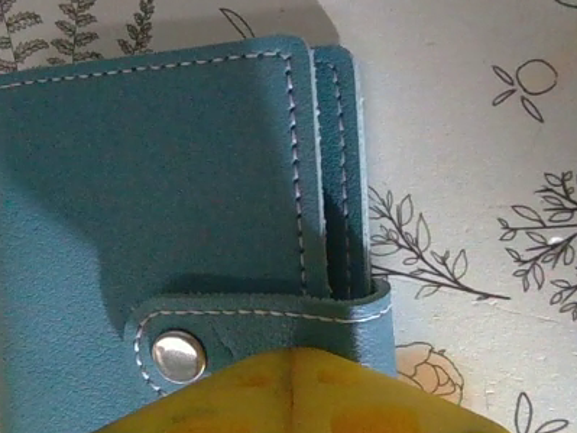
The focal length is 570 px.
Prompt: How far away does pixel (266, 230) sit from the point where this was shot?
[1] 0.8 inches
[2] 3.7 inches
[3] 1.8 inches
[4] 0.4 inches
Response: [2] 3.7 inches

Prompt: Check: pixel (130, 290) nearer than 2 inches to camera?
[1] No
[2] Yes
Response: [1] No

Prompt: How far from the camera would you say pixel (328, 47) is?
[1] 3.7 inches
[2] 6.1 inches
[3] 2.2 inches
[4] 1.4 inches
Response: [1] 3.7 inches

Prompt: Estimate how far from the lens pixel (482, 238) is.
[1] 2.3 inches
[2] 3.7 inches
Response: [2] 3.7 inches

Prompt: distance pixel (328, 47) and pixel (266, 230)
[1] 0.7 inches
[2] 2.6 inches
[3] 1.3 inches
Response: [3] 1.3 inches

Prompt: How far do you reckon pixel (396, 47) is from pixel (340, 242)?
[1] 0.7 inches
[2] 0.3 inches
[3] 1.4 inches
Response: [3] 1.4 inches

